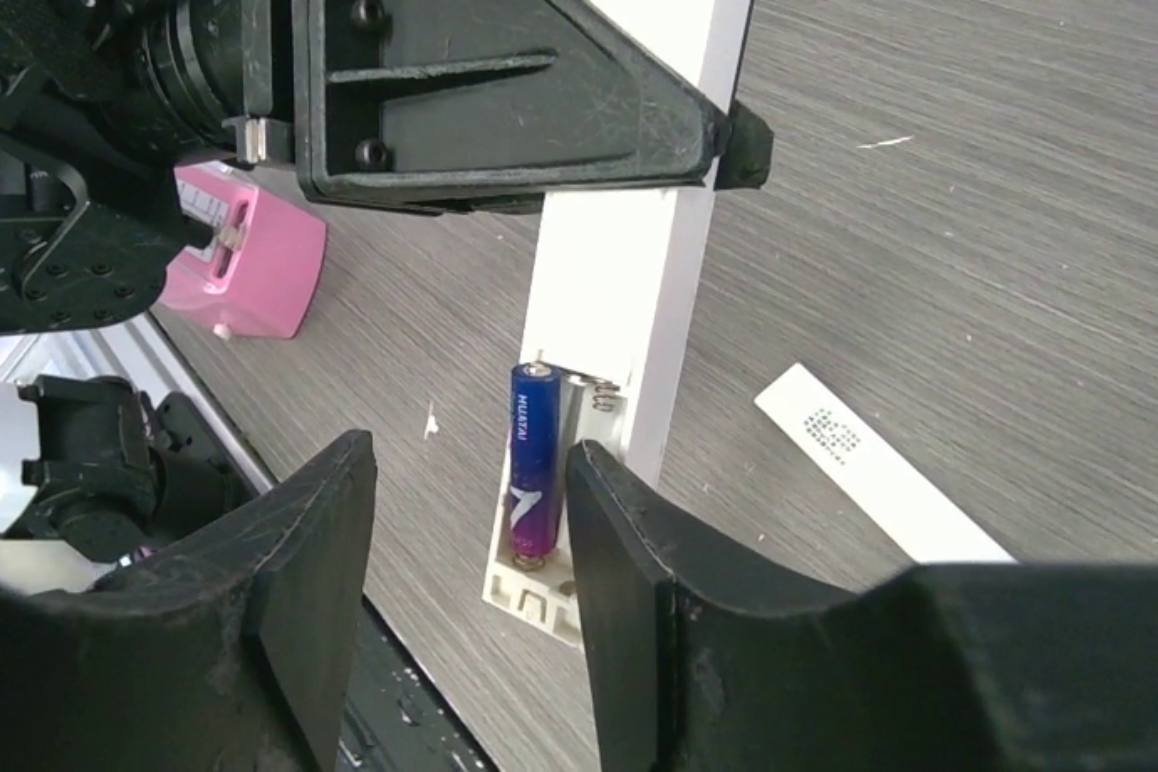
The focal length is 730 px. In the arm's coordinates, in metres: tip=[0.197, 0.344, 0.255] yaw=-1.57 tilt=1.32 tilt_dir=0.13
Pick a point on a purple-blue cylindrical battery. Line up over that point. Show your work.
Purple-blue cylindrical battery: at (531, 502)
Spot straight below the gripper: (493, 467)
Offset right in the picture ≈ 0.008 m
Offset up in the picture ≈ -0.009 m
Picture right, in the arm's axes = (cos(yaw), sin(yaw)) = (cos(-1.57), sin(-1.57)) = (0.001, -1.000)
Picture up, in the arm's axes = (-sin(yaw), cos(yaw)) = (1.000, 0.001)
Move = offset right * picture right + offset up * picture up = 0.008 * (0.001, -1.000) + (-0.009) * (1.000, 0.001) = (-0.009, -0.008) m
New position = tip + move = (0.197, 0.344) + (-0.009, -0.008) = (0.188, 0.336) m
Distance to move = sqrt((-0.009)^2 + (-0.008)^2) = 0.012 m
Lined up before the move (within 0.02 m)? 0.012 < 0.02, so yes
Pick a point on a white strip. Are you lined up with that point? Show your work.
White strip: at (917, 516)
Spot straight below the gripper: (493, 467)
Offset right in the picture ≈ 0.096 m
Offset up in the picture ≈ 0.023 m (measured parallel to the ground, though from here the point appears below the landing spot)
Picture right, in the arm's axes = (cos(yaw), sin(yaw)) = (cos(-1.57), sin(-1.57)) = (0.001, -1.000)
Picture up, in the arm's axes = (-sin(yaw), cos(yaw)) = (1.000, 0.001)
Move = offset right * picture right + offset up * picture up = 0.096 * (0.001, -1.000) + 0.023 * (1.000, 0.001) = (0.023, -0.096) m
New position = tip + move = (0.197, 0.344) + (0.023, -0.096) = (0.220, 0.248) m
Distance to move = sqrt(0.023^2 + (-0.096)^2) = 0.099 m
Lined up (within 0.02 m)? 0.099 >= 0.02, so no
